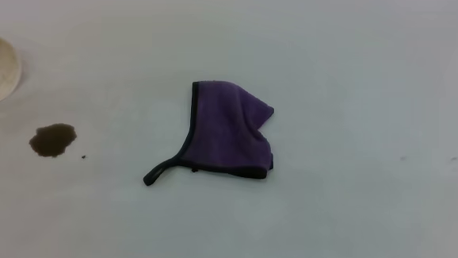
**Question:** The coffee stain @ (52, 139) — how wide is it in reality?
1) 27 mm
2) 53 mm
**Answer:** 2

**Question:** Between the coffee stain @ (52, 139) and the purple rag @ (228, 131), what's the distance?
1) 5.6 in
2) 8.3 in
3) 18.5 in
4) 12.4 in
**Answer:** 2

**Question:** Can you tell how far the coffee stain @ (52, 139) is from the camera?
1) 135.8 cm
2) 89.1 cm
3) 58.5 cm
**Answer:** 3

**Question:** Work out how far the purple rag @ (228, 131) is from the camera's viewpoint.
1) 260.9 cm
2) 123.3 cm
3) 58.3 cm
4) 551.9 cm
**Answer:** 3

